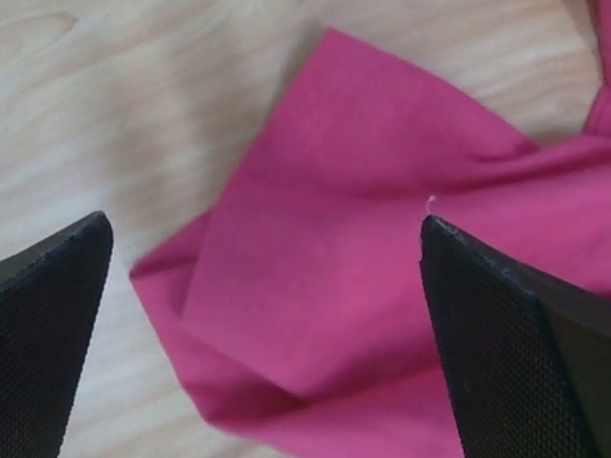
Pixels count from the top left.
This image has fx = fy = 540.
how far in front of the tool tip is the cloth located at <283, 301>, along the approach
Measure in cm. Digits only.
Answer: 0.8
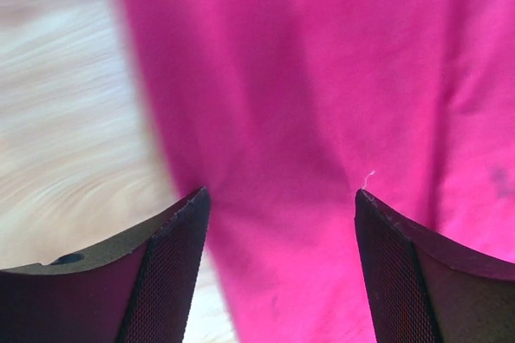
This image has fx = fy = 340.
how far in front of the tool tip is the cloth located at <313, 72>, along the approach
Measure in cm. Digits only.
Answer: 3.5
